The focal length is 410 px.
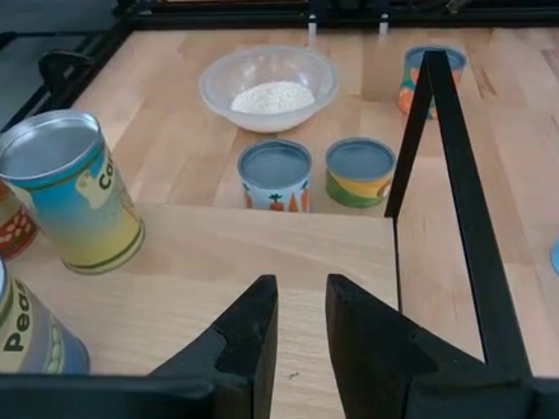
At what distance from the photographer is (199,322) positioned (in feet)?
0.879

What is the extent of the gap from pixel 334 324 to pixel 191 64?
58.2cm

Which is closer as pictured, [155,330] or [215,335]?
[215,335]

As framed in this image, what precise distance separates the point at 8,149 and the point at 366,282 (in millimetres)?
246

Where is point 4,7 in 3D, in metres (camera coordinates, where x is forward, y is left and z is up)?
(3.253, 2.239, 1.647)

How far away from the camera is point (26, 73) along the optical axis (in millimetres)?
2440

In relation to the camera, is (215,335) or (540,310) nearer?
(215,335)

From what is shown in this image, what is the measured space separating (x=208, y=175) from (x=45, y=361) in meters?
0.263

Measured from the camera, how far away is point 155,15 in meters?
0.700

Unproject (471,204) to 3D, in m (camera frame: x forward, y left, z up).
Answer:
(0.145, -0.066, 0.002)

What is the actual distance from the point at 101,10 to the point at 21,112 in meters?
1.360

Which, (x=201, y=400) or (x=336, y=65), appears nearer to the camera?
(x=201, y=400)

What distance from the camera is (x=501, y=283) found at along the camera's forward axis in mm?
123

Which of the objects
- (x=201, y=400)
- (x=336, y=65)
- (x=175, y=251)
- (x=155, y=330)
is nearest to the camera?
(x=201, y=400)

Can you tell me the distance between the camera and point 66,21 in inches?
116.91

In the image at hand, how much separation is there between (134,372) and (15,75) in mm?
2815

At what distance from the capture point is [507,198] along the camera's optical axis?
38.8 cm

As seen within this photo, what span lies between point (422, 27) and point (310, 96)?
270 millimetres

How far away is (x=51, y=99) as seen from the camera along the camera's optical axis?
53.8 cm

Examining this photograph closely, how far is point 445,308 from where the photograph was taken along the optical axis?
0.315 m

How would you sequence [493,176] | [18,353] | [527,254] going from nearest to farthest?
[18,353]
[527,254]
[493,176]

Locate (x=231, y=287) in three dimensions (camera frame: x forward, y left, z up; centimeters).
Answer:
(28.5, 3.4, -5.4)

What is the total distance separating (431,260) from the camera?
0.346 m
